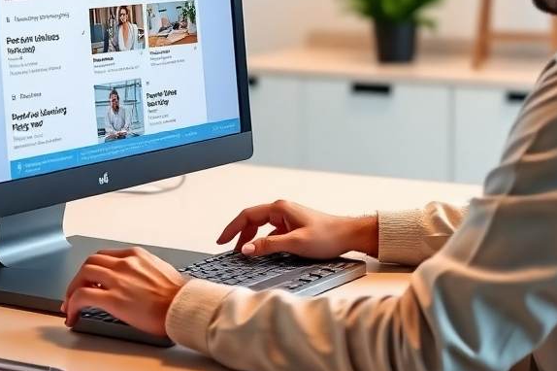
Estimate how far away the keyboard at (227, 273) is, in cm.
149.8
